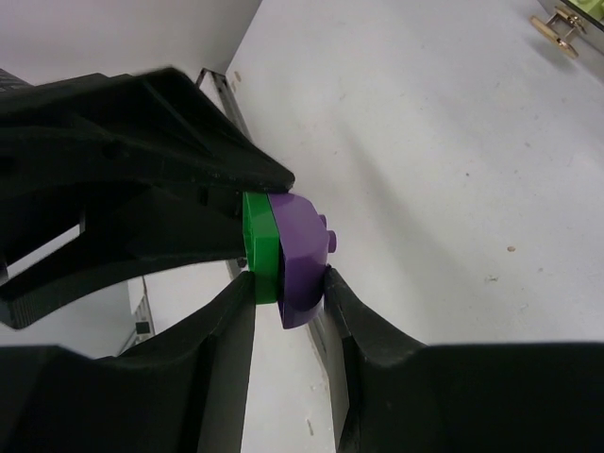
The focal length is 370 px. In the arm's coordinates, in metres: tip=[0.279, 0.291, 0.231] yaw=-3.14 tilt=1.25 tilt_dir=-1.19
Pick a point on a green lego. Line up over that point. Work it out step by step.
Green lego: pixel (260, 233)
Going straight down, the gripper lands at: (290, 277)
Offset right in the image ≈ 0.004 m
Offset up in the image ≈ 0.016 m
Image right, in the arm's axes = (cos(yaw), sin(yaw)) = (cos(-3.14), sin(-3.14)) = (-1.000, -0.002)
Image up, in the arm's axes = (-sin(yaw), cos(yaw)) = (0.002, -1.000)
Move = offset right × image right + offset up × image up = 0.004 × (-1.000, -0.002) + 0.016 × (0.002, -1.000) = (-0.004, -0.016) m
New position = tip + move = (0.279, 0.291) + (-0.004, -0.016) = (0.275, 0.275) m
Distance to move = √((-0.004)² + (-0.016)²) = 0.016 m
Lined up before moving (within 0.02 m)? 0.016 < 0.02, so yes
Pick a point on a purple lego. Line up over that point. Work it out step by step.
Purple lego: pixel (307, 241)
Going straight down, the gripper lands at: (290, 277)
Offset right in the image ≈ 0.016 m
Offset up in the image ≈ 0.012 m
Image right, in the arm's axes = (cos(yaw), sin(yaw)) = (cos(-3.14), sin(-3.14)) = (-1.000, -0.002)
Image up, in the arm's axes = (-sin(yaw), cos(yaw)) = (0.002, -1.000)
Move = offset right × image right + offset up × image up = 0.016 × (-1.000, -0.002) + 0.012 × (0.002, -1.000) = (-0.016, -0.012) m
New position = tip + move = (0.279, 0.291) + (-0.016, -0.012) = (0.263, 0.279) m
Distance to move = √((-0.016)² + (-0.012)²) = 0.02000 m
Lined up before moving (within 0.02 m)? 0.02000 ≥ 0.02, so no
